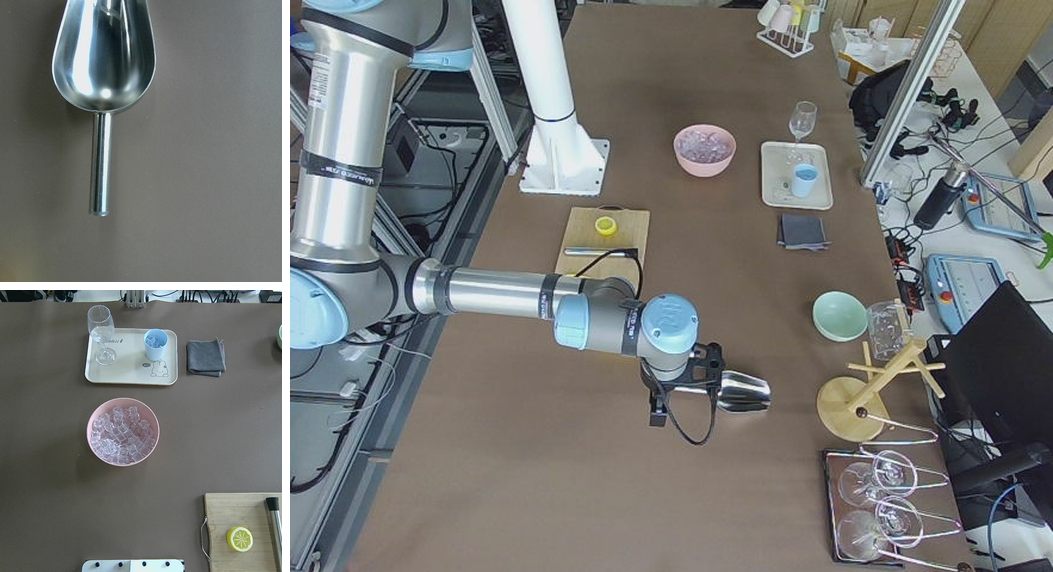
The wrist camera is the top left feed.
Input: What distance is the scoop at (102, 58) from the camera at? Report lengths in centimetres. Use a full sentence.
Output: From the lens, the scoop at (102, 58) is about 26.6 cm away.
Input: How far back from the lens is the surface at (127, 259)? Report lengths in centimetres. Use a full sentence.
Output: The surface at (127, 259) has a depth from the camera of 32.0 cm.
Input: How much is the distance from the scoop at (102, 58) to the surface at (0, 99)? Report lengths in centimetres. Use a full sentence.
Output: From the scoop at (102, 58) to the surface at (0, 99) it is 13.4 cm.
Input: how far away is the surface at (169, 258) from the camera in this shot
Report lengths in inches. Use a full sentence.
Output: The depth of the surface at (169, 258) is 12.5 in.
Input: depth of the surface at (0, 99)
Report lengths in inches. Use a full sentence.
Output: Relative to the camera, the surface at (0, 99) sits at a depth of 12.1 in.
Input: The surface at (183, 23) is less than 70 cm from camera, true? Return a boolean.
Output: true
